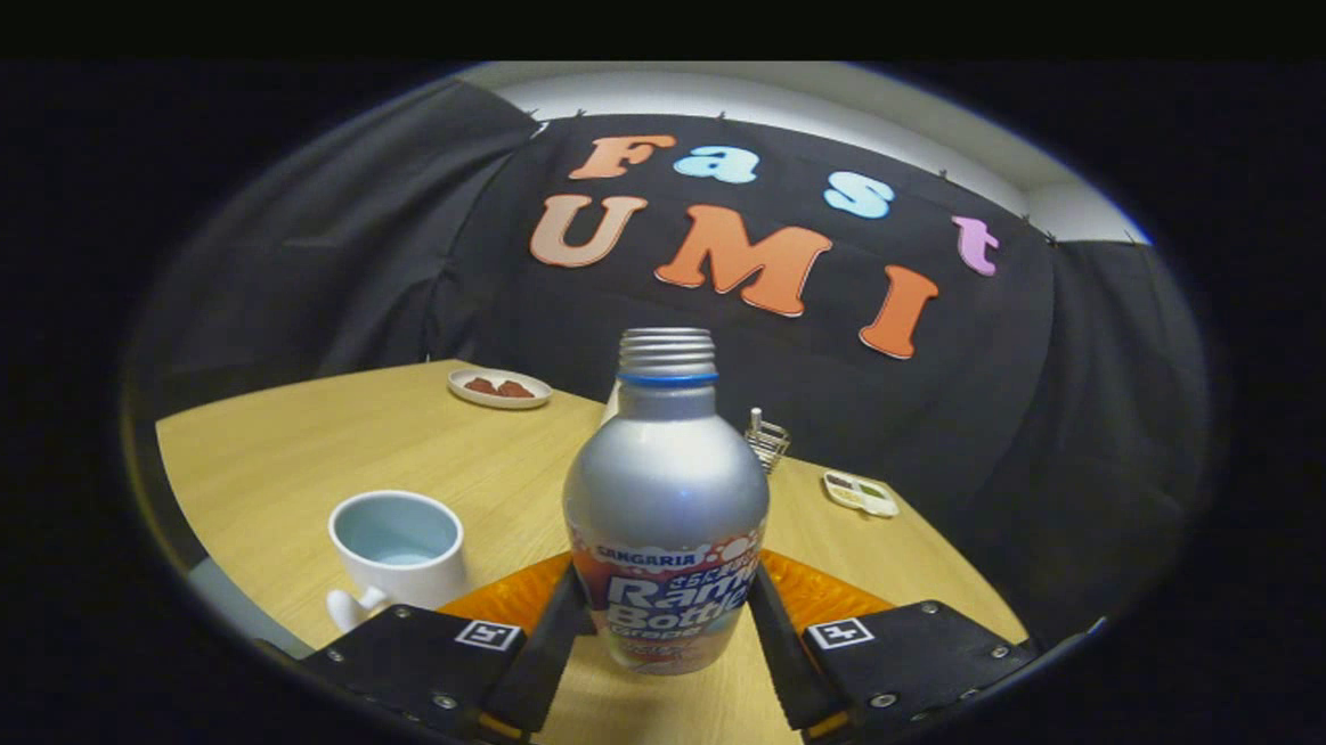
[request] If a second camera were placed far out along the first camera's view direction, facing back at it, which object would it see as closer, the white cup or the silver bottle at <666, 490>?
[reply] the white cup
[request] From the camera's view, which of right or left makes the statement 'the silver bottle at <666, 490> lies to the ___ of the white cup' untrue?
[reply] left
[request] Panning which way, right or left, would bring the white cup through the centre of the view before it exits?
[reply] left
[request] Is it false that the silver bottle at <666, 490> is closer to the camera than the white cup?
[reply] no
